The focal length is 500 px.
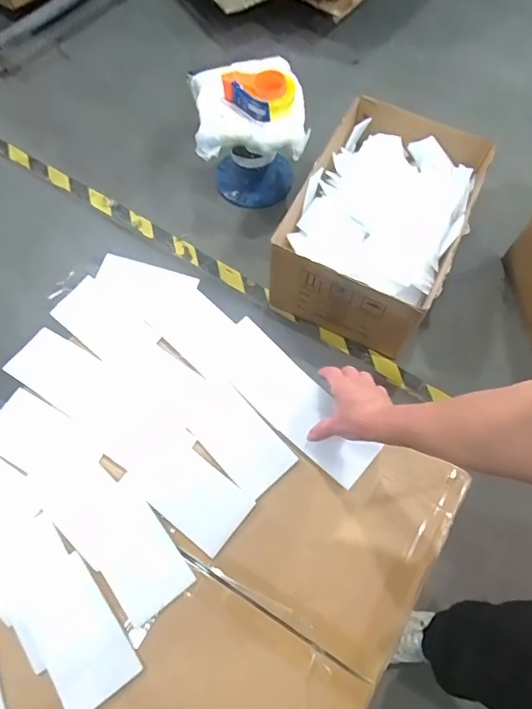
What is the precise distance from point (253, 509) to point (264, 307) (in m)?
0.813

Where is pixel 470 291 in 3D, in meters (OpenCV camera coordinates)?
(0.551, -0.170, 1.337)

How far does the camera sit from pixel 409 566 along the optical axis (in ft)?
1.903

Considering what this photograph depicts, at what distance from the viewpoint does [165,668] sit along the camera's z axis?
0.521 meters

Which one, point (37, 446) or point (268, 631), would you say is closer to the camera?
point (268, 631)

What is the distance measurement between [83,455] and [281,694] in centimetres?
34.9

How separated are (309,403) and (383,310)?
0.530 meters

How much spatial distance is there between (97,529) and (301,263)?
702 millimetres

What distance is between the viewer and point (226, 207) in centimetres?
151.1

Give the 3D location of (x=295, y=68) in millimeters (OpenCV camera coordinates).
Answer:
(111, -1065, 1849)

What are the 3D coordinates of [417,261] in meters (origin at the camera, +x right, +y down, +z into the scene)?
(0.355, -0.218, 1.169)

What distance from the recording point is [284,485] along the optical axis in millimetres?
610

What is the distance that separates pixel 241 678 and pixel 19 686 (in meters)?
0.233

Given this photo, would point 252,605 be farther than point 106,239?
No

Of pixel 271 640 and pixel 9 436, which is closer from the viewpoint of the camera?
pixel 271 640

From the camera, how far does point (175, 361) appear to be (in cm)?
67.3

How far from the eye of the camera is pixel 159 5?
5.746ft

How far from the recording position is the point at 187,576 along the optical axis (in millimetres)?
565

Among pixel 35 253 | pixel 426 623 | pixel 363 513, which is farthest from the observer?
pixel 35 253

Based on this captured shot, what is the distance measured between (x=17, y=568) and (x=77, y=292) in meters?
0.364

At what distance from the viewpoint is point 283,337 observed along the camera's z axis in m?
1.330

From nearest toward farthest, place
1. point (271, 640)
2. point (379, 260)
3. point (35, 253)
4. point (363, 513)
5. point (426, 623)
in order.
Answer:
1. point (271, 640)
2. point (363, 513)
3. point (426, 623)
4. point (379, 260)
5. point (35, 253)

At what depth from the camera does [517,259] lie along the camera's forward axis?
130.0 centimetres
